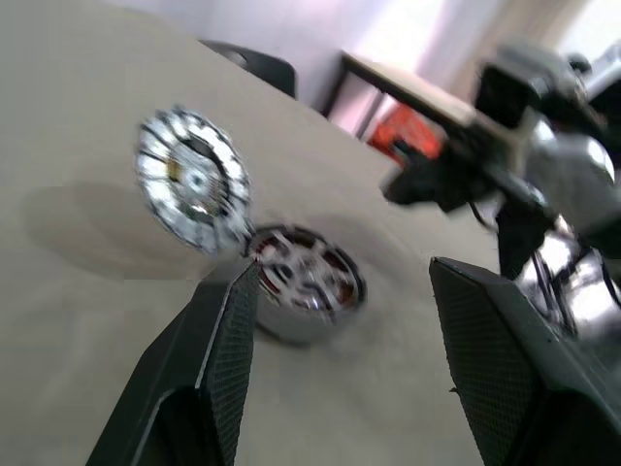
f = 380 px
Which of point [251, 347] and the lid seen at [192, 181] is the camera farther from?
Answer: the lid seen at [192, 181]
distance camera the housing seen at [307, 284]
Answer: 0.246 meters
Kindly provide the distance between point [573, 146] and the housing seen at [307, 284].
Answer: 0.238 meters
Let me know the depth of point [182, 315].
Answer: 0.072 meters
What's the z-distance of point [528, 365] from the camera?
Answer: 0.061 meters
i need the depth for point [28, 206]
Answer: 0.218 meters
